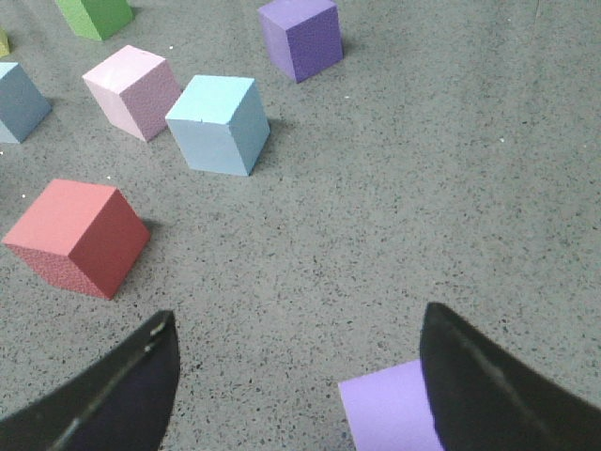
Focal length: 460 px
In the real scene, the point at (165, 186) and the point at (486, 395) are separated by 0.377 m, point to point.
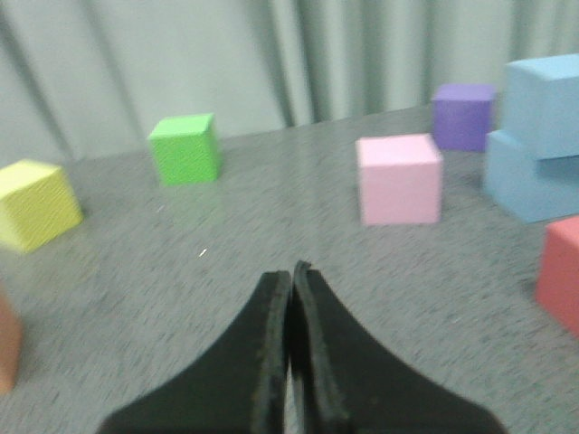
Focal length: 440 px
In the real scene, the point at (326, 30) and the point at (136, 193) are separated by 0.333 m, point to point.
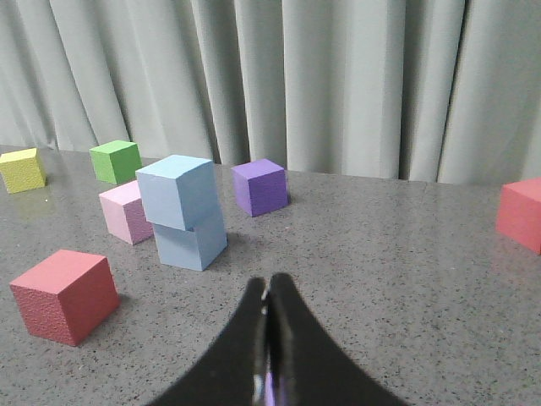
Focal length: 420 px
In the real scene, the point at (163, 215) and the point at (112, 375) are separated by 0.165 m, point to point.
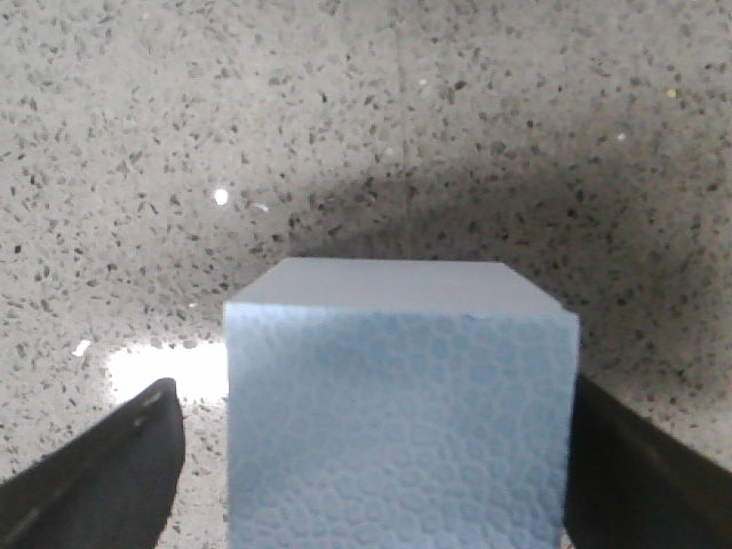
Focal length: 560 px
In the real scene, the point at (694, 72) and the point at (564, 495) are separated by 0.113 m, point to point.
